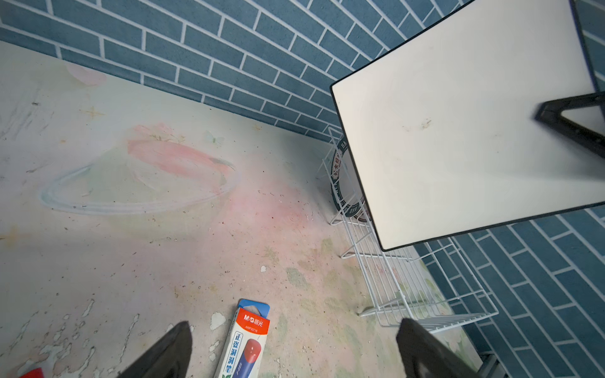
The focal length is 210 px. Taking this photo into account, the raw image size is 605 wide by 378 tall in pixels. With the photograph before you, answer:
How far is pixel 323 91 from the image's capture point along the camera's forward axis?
63.3 centimetres

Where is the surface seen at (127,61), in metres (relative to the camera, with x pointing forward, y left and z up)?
(0.430, 0.337, 0.275)

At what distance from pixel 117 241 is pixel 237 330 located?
0.187m

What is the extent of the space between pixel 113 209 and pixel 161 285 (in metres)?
0.120

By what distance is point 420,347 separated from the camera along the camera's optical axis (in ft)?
0.253

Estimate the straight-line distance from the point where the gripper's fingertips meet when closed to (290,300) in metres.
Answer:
0.275

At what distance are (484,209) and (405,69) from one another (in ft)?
0.532

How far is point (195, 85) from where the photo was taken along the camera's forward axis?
0.505m

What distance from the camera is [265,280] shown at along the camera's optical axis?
348mm

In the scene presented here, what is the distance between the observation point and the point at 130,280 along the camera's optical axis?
0.844ft

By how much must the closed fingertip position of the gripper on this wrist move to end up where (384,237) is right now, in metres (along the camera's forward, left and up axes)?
(0.172, -0.114, 0.015)

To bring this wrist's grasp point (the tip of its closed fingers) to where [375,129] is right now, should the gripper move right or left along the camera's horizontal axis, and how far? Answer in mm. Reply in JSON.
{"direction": "right", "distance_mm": 99}

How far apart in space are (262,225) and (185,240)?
5.34 inches

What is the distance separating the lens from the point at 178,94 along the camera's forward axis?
508mm

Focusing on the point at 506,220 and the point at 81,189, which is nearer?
the point at 506,220

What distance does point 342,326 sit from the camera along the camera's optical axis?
1.241 ft

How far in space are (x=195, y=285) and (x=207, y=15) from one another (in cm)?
46.5

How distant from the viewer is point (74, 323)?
0.215m

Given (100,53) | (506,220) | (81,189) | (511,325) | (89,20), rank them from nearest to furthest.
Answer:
(506,220)
(81,189)
(89,20)
(100,53)
(511,325)

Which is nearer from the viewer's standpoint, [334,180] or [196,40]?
[196,40]

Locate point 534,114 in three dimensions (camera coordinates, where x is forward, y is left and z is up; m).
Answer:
(0.195, -0.220, 0.079)

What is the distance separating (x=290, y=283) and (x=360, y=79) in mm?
302

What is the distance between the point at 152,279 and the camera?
0.269m

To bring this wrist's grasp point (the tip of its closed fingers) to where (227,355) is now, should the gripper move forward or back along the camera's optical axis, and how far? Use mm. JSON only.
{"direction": "forward", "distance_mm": 136}

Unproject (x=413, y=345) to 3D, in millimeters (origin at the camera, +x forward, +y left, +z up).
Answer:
(81, -46, -50)

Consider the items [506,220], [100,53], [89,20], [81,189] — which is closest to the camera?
[506,220]

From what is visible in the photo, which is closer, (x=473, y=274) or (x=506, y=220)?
(x=506, y=220)
